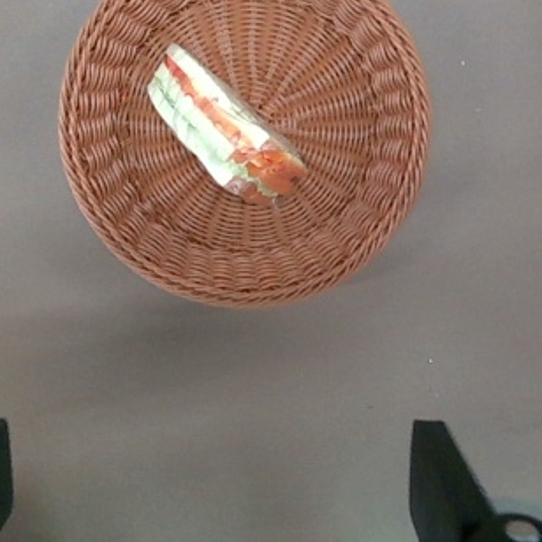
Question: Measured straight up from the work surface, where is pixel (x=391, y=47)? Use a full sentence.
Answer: Measured up from the work surface, pixel (x=391, y=47) is at 0.051m.

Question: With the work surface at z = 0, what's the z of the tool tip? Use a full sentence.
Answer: The tool tip's height over the work surface is 0.445m.

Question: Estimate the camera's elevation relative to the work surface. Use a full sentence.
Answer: The lens's height over the work surface is 0.593m.

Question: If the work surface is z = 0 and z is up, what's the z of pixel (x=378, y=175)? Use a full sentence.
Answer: Relative to the work surface, the height of pixel (x=378, y=175) is 0.029m.

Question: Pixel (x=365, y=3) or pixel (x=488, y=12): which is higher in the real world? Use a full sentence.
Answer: The one that's higher is pixel (x=365, y=3).

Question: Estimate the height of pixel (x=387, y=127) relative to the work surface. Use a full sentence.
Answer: Pixel (x=387, y=127) is 0.030m above the work surface.

